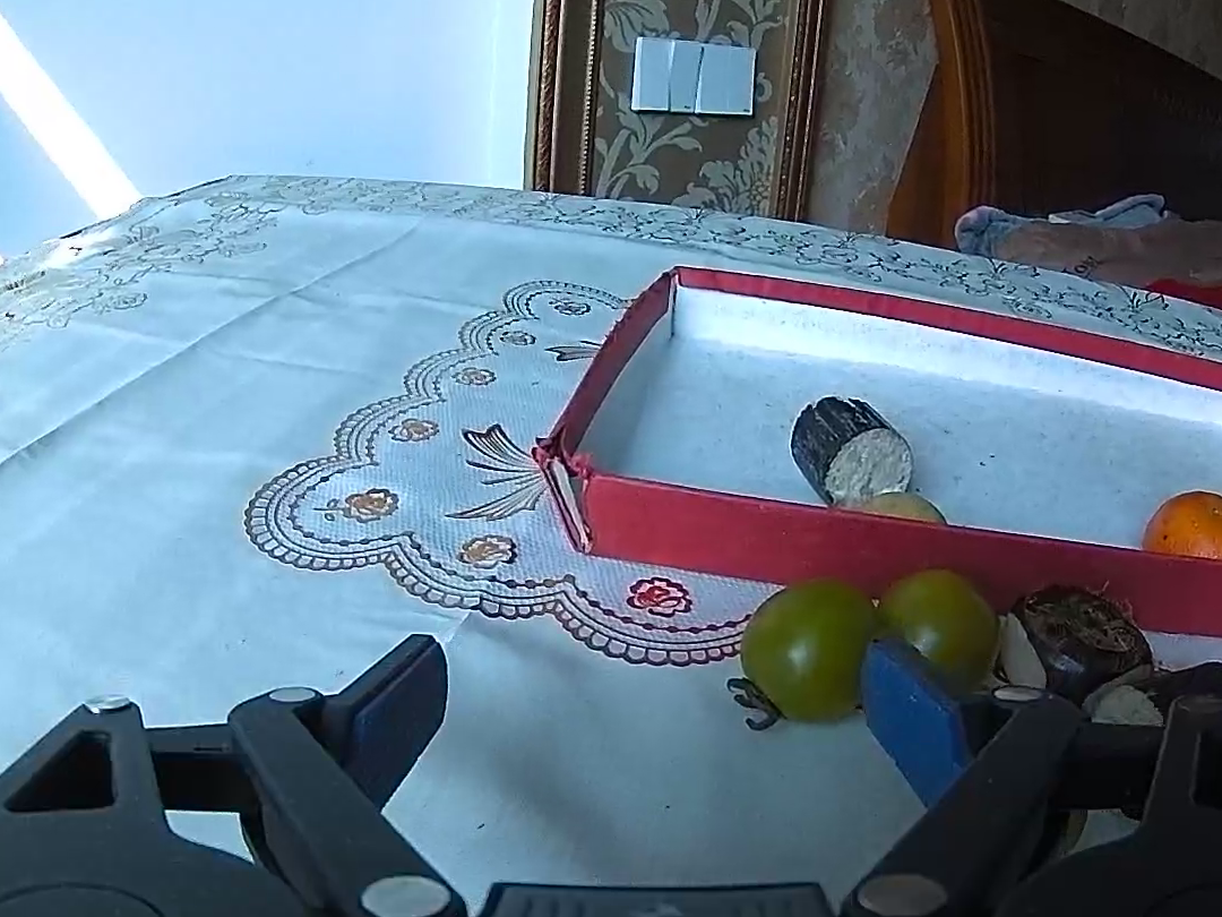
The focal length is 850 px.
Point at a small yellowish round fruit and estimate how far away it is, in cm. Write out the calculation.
Position in the image: (807, 640)
Endpoints: (787, 716), (823, 580)
Size in the image = √((823 - 787)² + (716 - 580)²) = 141 px
Actual size ≈ 3.3 cm
Distance from the camera = focal length · actual size / size in the image = 850 · 3.3 / 141 = 19.9 cm
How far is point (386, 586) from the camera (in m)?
0.226
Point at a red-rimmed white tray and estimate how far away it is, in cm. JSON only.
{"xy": [1046, 435], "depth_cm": 34.7}
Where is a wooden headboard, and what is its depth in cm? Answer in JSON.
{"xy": [1051, 108], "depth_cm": 126.2}
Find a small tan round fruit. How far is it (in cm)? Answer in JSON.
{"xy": [906, 506], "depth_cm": 24.0}
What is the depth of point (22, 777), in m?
0.067
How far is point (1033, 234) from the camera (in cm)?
111.2
